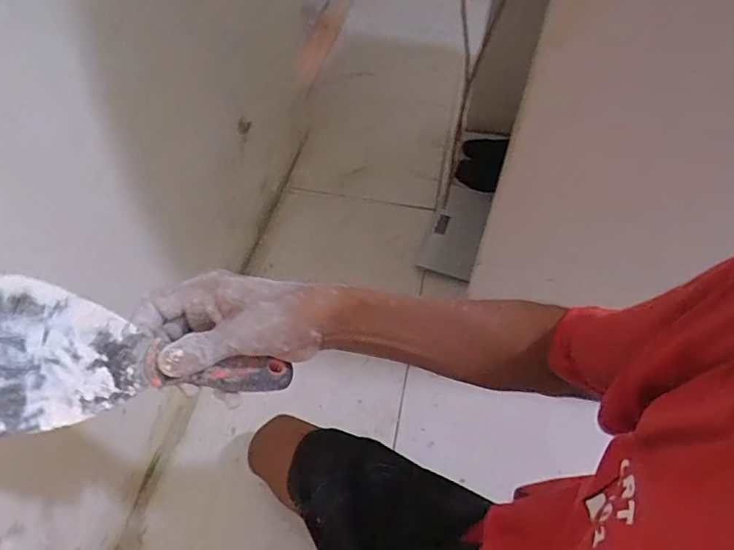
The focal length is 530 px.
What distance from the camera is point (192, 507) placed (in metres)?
0.81

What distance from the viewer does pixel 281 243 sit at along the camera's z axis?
1155mm

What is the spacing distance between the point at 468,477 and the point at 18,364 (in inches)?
28.90

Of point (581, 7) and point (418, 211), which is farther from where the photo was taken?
point (418, 211)

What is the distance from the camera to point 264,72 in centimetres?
143.2

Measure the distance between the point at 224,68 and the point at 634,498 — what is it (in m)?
1.53

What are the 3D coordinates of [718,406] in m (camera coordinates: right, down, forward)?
(0.158, 0.059, 0.244)

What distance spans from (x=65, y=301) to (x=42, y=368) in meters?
0.04

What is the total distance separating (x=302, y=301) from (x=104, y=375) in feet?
0.43

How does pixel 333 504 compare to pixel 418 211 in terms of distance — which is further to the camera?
pixel 418 211

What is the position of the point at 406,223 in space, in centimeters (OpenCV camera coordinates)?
(8.6, -11.5, 117.1)

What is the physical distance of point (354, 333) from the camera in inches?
15.09

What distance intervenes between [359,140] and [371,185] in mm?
250

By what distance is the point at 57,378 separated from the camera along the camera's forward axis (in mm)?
301

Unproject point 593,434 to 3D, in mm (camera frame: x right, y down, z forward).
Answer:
(357, 252, 847)

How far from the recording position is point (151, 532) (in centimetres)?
78.5

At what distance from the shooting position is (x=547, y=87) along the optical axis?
503 mm

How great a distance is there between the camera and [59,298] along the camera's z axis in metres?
0.32

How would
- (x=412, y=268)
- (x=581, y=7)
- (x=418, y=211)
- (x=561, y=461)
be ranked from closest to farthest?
(x=581, y=7) < (x=561, y=461) < (x=412, y=268) < (x=418, y=211)

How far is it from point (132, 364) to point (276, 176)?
35.47 inches

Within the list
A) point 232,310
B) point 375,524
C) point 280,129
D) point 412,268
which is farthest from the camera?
point 280,129

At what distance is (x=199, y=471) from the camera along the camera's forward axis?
0.84 meters

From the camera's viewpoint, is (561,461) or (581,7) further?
(561,461)
